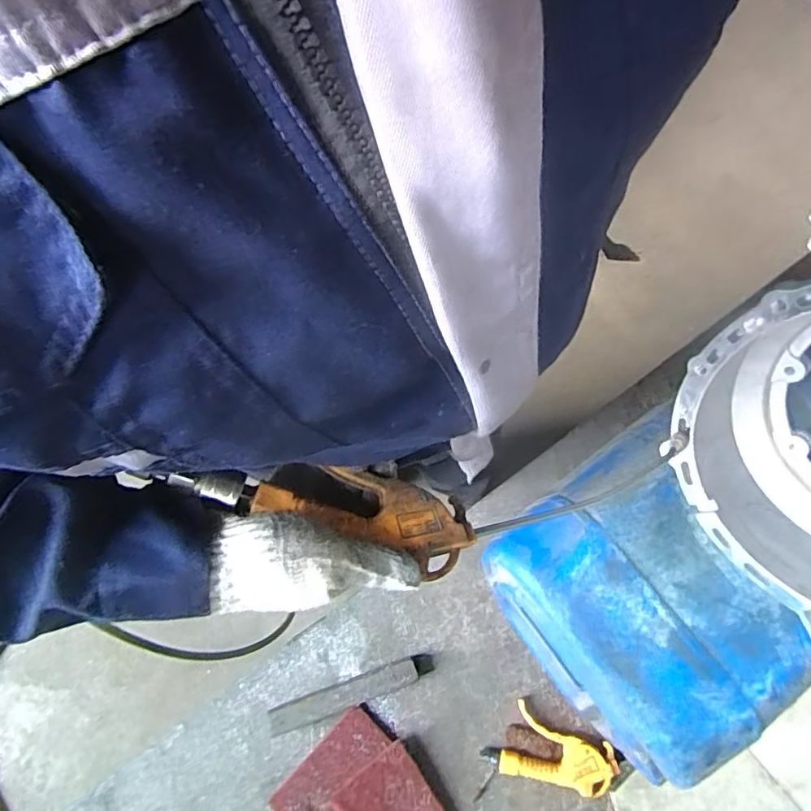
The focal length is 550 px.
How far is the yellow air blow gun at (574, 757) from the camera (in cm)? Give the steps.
Edge pixels: (518, 708), (622, 763)
True size ~ 14.6 cm
Size in the image = sqrt((622 - 518)**2 + (763 - 708)**2) = 118 px
Distance = focal length * true size / size in the image = 550 * 14.6 / 118 = 68.1 cm
